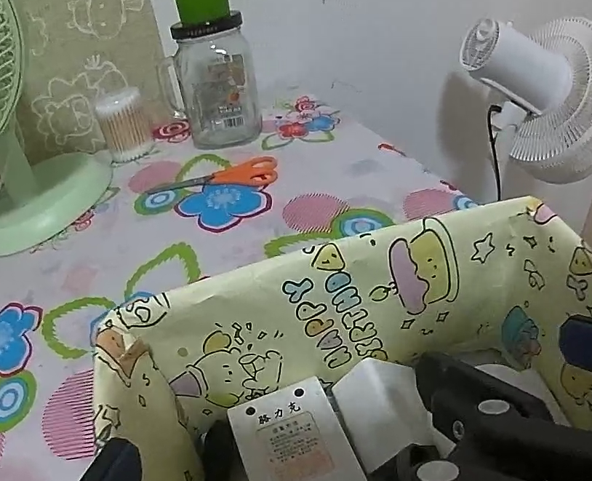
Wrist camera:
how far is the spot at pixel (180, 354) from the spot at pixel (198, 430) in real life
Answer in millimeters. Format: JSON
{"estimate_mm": 51}

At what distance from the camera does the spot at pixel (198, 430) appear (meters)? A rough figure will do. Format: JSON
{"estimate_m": 0.19}

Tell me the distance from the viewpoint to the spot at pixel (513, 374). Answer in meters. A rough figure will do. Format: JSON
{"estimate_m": 0.18}

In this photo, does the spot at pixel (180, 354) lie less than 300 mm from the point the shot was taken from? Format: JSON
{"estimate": true}

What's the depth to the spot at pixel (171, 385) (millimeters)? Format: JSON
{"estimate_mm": 176}

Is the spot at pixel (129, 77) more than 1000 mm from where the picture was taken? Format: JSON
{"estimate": false}

